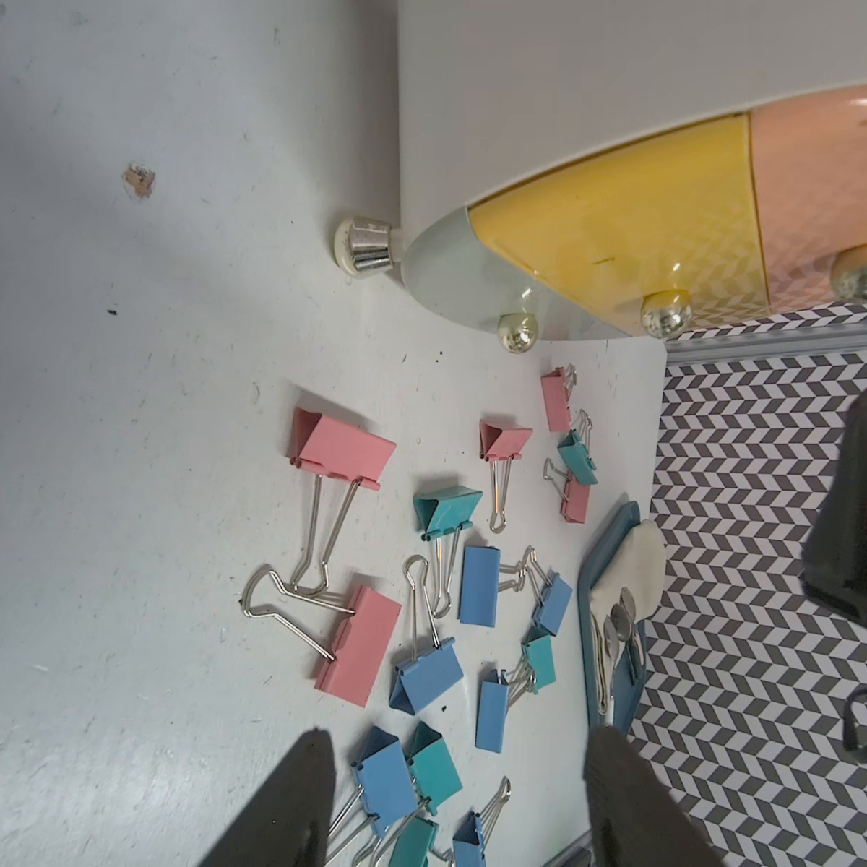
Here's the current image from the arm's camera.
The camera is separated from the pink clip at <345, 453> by 23.7 cm.
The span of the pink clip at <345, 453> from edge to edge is 2.5 cm.
